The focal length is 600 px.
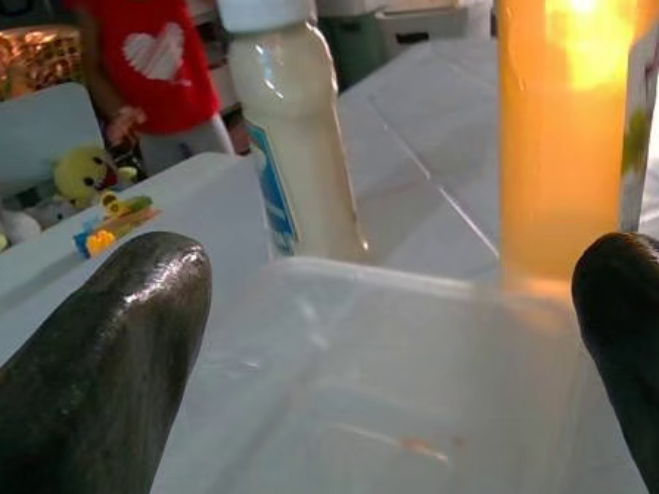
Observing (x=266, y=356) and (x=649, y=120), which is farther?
(x=266, y=356)

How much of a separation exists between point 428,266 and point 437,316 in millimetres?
49

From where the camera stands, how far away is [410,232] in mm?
313

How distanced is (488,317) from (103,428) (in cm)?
17.9

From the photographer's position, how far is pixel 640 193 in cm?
19.0

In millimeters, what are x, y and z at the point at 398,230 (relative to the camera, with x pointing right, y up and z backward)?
(37, 8, -317)

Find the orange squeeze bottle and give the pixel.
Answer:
[574,81]

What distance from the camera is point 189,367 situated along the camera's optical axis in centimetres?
9.5

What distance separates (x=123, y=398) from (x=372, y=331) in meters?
0.172

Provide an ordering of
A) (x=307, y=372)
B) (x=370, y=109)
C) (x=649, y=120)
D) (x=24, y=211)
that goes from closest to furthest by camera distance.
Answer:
(x=649, y=120), (x=307, y=372), (x=370, y=109), (x=24, y=211)

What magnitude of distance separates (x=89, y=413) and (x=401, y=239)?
0.833 feet

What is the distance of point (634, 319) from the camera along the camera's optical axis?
8.1 cm

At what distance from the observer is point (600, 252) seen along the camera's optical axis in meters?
0.092

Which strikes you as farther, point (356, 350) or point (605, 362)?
point (356, 350)

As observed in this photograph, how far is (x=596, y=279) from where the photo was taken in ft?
0.302

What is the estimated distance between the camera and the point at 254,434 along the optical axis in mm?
203

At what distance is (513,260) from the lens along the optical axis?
0.213m

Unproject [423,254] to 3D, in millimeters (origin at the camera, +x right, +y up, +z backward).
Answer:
(46, -4, -289)
